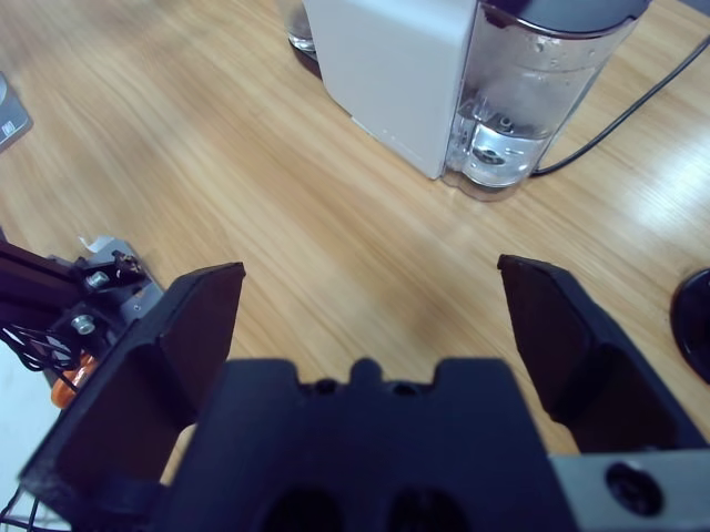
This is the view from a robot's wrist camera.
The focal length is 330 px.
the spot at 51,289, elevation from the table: 7cm
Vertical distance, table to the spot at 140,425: 22cm
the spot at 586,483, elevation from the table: 24cm
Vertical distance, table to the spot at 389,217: 0cm
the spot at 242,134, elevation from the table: 0cm
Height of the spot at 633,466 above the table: 24cm
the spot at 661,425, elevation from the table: 22cm
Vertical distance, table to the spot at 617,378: 21cm
